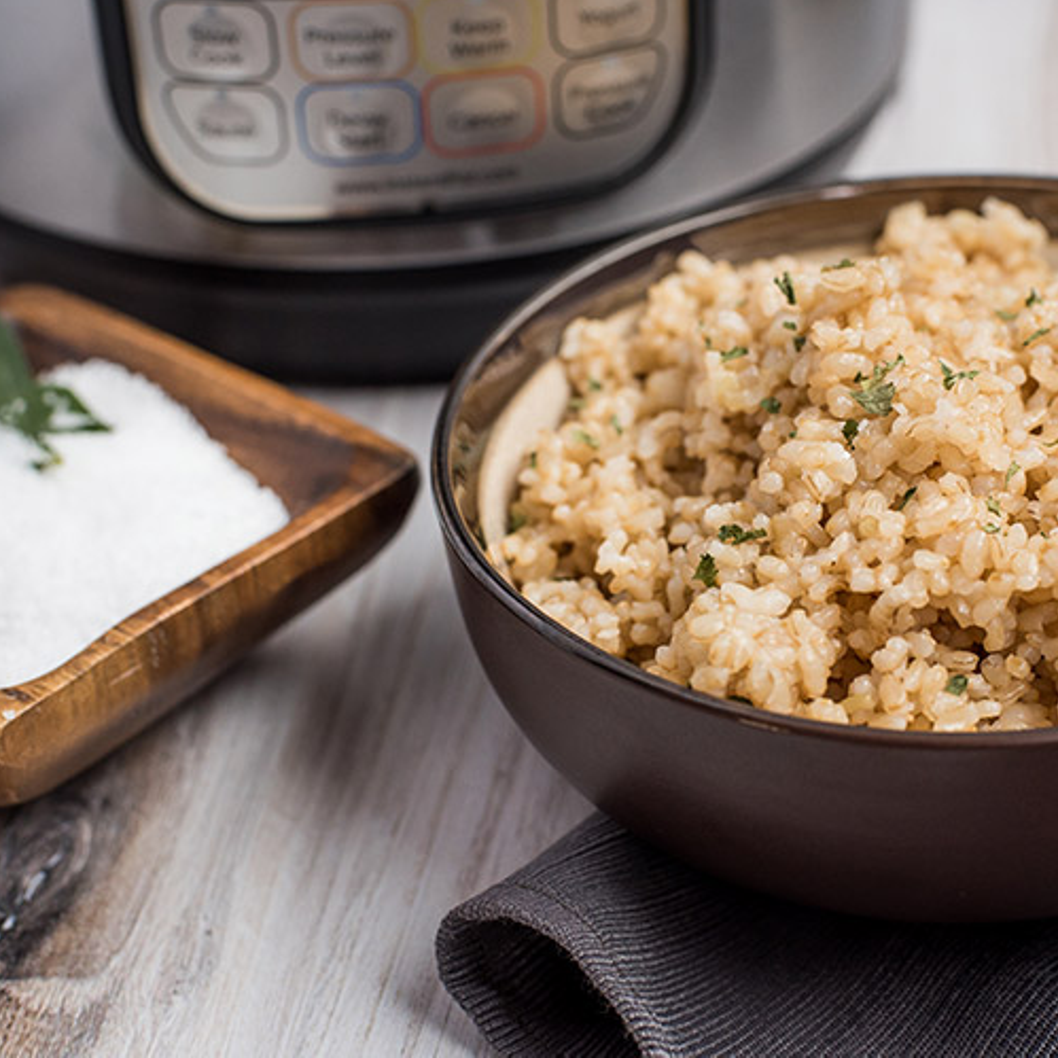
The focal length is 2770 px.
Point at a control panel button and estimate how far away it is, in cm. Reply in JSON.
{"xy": [484, 113], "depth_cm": 54.2}
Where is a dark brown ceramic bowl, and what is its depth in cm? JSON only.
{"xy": [976, 781], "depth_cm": 39.6}
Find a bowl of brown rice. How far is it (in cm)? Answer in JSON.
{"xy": [959, 541], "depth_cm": 41.4}
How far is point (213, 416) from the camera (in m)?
0.535
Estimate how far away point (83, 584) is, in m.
0.486
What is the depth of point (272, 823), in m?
0.481
